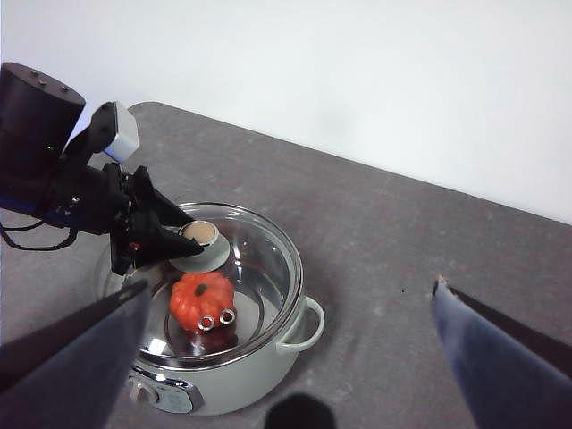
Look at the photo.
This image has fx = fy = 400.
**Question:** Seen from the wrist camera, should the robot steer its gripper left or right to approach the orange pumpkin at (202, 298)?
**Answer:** Left.

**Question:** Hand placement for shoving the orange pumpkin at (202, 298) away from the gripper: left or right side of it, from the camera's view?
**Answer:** Right.

